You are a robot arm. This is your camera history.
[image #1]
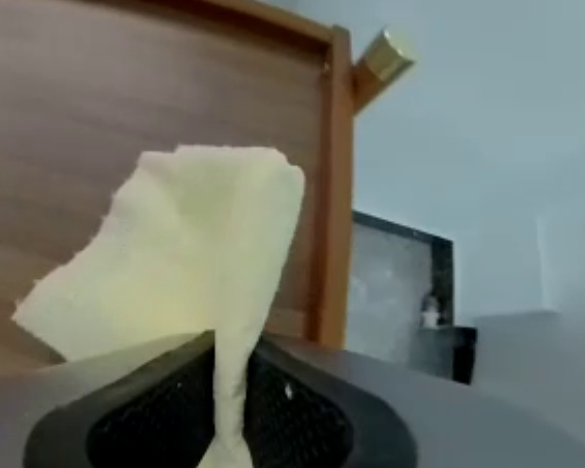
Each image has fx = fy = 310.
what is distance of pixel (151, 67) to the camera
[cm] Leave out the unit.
12.9
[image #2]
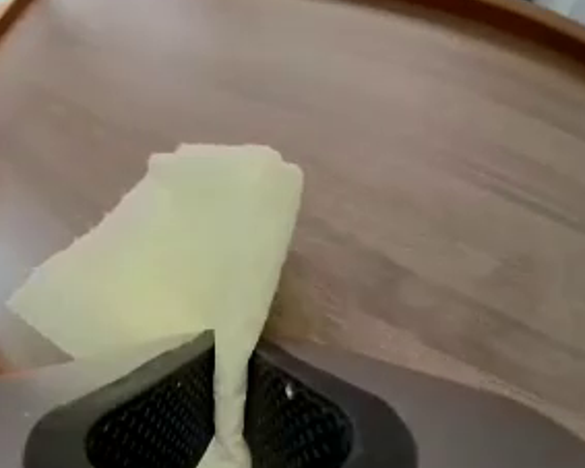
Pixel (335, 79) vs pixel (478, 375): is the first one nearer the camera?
Nope.
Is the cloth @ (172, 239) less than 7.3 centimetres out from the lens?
Nope.
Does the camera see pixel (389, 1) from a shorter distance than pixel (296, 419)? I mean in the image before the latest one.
Nope.
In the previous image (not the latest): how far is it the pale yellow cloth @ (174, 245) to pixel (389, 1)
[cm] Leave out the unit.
34.8
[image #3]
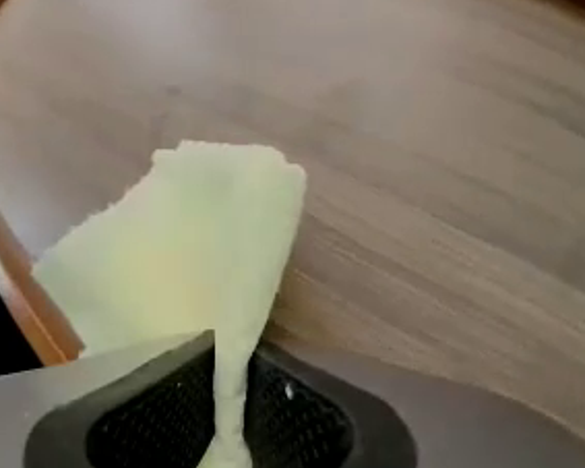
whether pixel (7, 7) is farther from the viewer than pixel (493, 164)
Yep.
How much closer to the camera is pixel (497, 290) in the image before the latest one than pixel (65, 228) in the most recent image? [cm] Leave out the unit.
3.5
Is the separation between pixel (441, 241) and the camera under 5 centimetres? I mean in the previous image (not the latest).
Nope.
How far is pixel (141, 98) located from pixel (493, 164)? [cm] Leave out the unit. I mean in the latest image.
17.2
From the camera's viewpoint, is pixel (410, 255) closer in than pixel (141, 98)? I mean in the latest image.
Yep.
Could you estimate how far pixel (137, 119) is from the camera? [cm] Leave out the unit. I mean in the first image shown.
12.5
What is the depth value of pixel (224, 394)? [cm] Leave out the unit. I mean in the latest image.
10.1
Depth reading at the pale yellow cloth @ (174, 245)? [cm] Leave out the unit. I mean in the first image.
11.7
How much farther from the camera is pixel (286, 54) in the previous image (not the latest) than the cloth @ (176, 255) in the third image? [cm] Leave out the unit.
2.8
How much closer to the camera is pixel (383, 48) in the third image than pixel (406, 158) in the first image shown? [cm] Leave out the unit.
50.0
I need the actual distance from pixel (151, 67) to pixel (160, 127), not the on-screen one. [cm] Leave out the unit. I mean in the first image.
3.4
